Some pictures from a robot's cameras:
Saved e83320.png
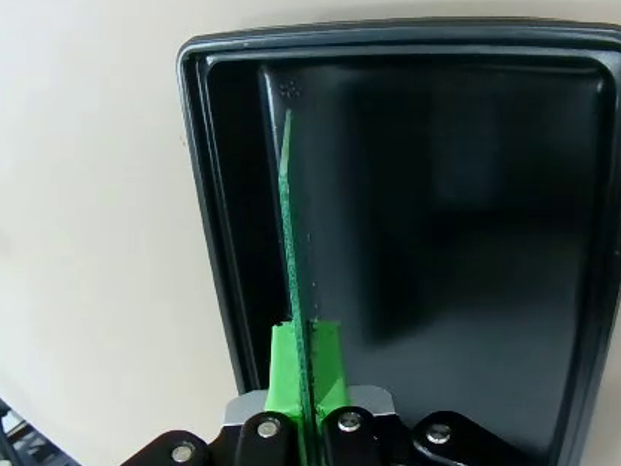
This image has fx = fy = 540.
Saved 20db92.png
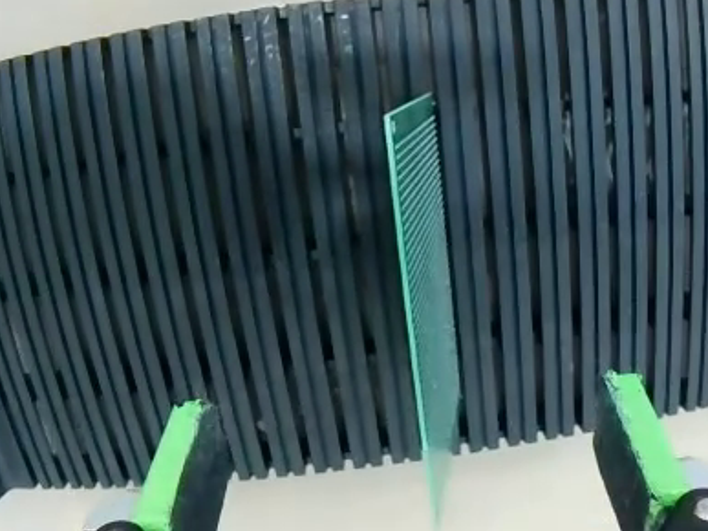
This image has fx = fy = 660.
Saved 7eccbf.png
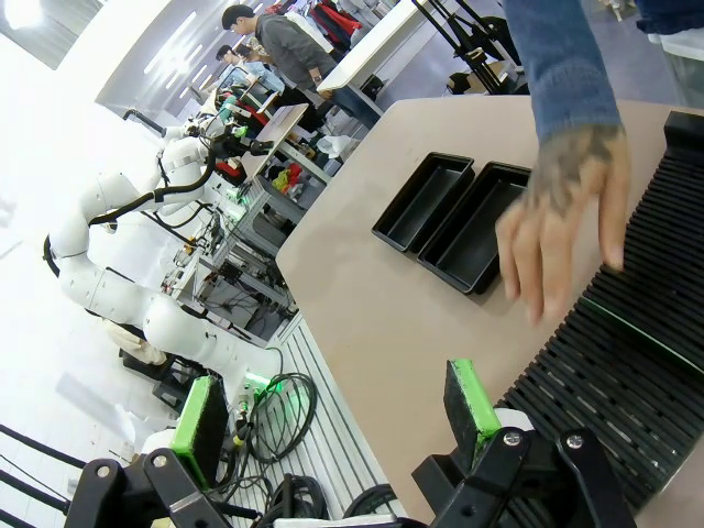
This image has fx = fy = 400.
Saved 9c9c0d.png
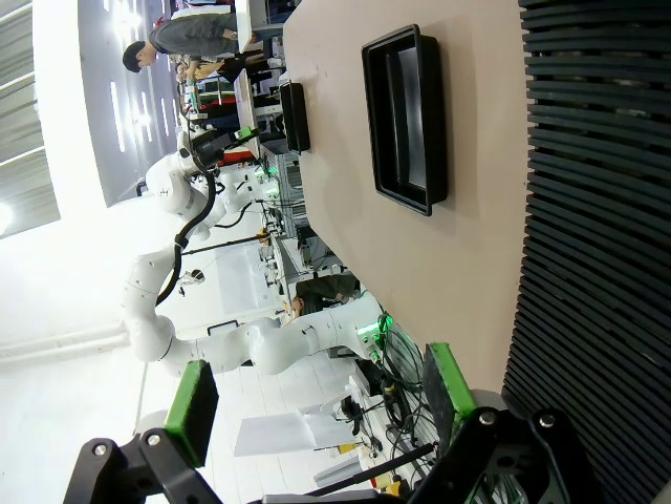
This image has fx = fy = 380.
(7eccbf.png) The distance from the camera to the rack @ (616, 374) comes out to 0.284 m.
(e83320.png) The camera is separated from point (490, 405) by 0.189 m.
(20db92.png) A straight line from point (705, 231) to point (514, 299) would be 0.082 m long.
